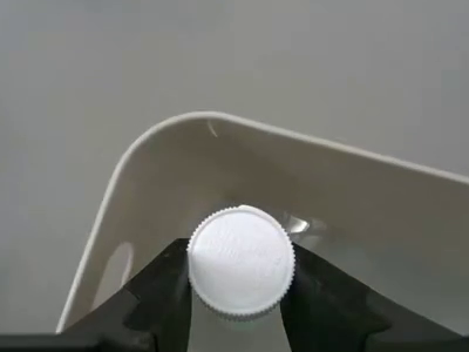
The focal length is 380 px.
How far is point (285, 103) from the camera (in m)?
0.208
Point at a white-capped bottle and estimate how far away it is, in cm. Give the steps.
Position in the image: (243, 263)
Endpoints: (229, 208), (252, 314)
Size in pixels = √((252 - 229)² + (314 - 208)²) = 108 px
Actual size ≈ 2.8 cm
Depth = focal length × actual size / size in pixels = 380 × 2.8 / 108 = 9.9 cm
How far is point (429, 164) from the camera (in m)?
0.200
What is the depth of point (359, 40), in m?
0.211
